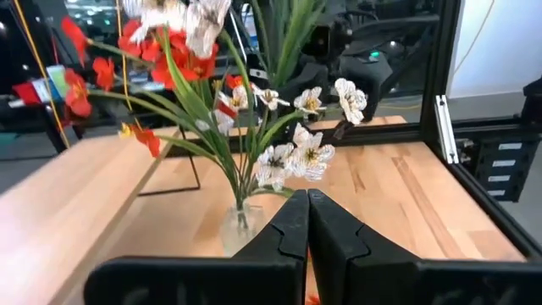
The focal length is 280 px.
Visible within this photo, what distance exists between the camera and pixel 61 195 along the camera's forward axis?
345mm

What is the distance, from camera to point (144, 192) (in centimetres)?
60.3

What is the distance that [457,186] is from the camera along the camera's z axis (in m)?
0.493

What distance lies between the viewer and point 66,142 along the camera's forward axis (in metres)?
2.525

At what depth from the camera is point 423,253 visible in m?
0.374

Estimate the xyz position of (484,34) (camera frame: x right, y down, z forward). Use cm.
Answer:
(205.1, -117.4, 263.3)

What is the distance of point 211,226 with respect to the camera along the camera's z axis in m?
0.482

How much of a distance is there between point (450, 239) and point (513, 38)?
3.278 m

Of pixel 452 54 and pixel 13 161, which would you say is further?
pixel 13 161

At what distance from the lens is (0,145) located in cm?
353.9

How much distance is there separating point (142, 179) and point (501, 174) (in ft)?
2.554

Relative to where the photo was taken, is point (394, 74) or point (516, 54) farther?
point (516, 54)

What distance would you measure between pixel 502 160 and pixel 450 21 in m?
0.351

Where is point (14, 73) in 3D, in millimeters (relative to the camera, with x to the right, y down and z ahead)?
(-2152, -682, 2262)

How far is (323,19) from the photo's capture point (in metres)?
0.339

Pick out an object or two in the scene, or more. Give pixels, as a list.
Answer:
- clear vase (240,222)

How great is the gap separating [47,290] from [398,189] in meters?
0.506

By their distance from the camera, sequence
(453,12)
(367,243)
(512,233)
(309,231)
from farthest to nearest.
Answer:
(453,12) → (512,233) → (309,231) → (367,243)
